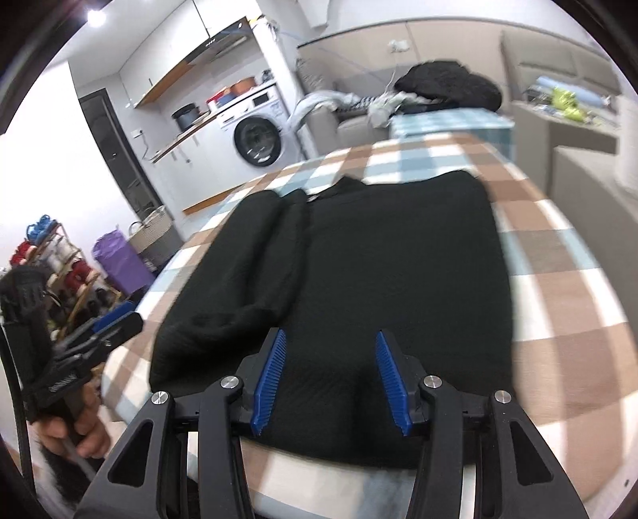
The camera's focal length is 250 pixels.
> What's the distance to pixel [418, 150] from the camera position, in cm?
It's about 42.6 centimeters away.
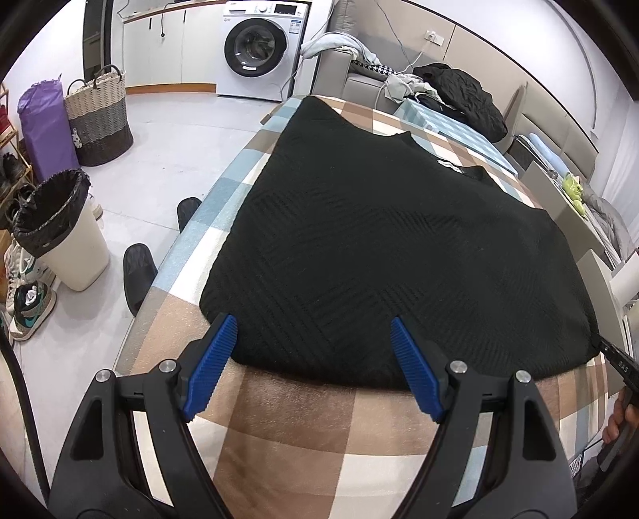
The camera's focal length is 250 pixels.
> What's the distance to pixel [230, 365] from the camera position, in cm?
It's about 12.7 centimeters away.
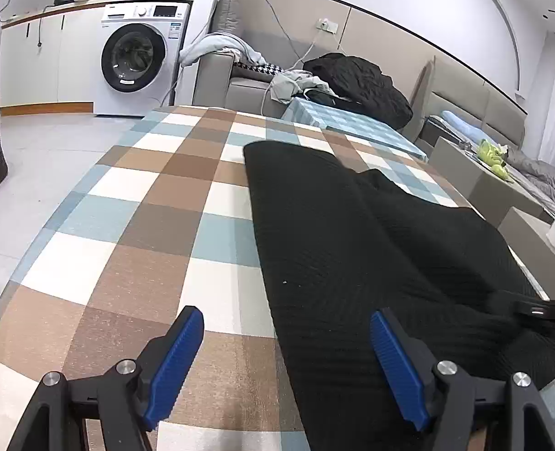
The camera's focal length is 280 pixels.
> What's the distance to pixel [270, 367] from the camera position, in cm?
It's about 15.4 centimeters away.
